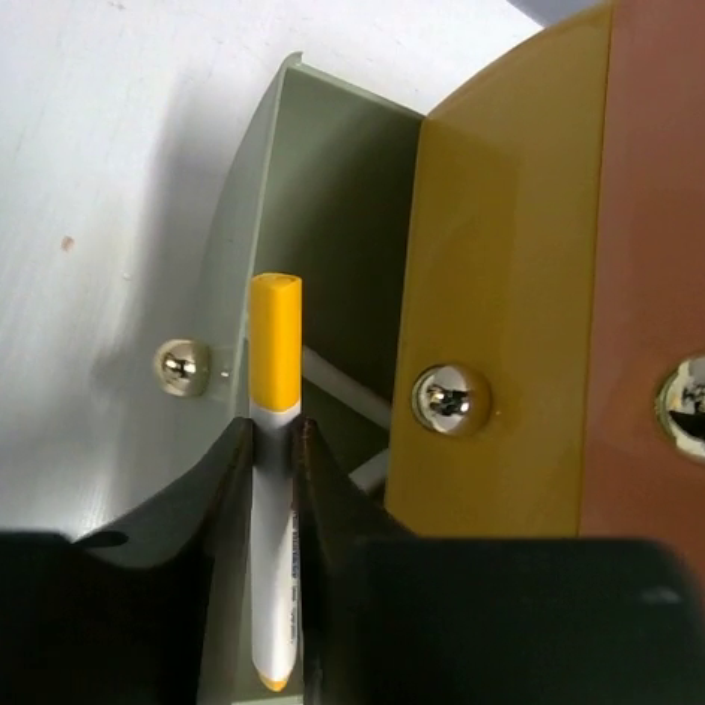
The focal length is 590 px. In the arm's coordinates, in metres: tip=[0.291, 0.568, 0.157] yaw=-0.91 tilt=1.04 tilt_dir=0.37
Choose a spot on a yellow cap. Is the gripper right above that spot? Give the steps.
Yellow cap: at (277, 347)
Where the gripper would land: (274, 432)
Offset right in the picture: about -0.006 m
Offset up in the picture: about 0.020 m
Picture right, in the arm's axes = (cos(yaw), sin(yaw)) = (cos(-0.91), sin(-0.91)) = (0.614, -0.790)
Picture up, in the arm's axes = (-sin(yaw), cos(yaw)) = (0.790, 0.614)
Move = offset right * picture right + offset up * picture up = -0.006 * (0.614, -0.790) + 0.020 * (0.790, 0.614) = (0.012, 0.017) m
Goal = tip + move = (0.291, 0.568) + (0.012, 0.017) = (0.303, 0.585) m
Length of the move = sqrt(0.012^2 + 0.017^2) = 0.021 m
Lined up (within 0.02 m)? 0.021 >= 0.02, so no
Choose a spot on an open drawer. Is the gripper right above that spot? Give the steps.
Open drawer: at (338, 224)
Where the gripper would land: (274, 432)
Offset right in the picture: about 0.064 m
Offset up in the picture: about 0.087 m
Picture right, in the arm's axes = (cos(yaw), sin(yaw)) = (cos(-0.91), sin(-0.91)) = (0.614, -0.790)
Picture up, in the arm's axes = (-sin(yaw), cos(yaw)) = (0.790, 0.614)
Move = offset right * picture right + offset up * picture up = 0.064 * (0.614, -0.790) + 0.087 * (0.790, 0.614) = (0.108, 0.003) m
Goal = tip + move = (0.291, 0.568) + (0.108, 0.003) = (0.399, 0.571) m
Length of the move = sqrt(0.108^2 + 0.003^2) = 0.108 m
Lined up (within 0.02 m)? 0.108 >= 0.02, so no
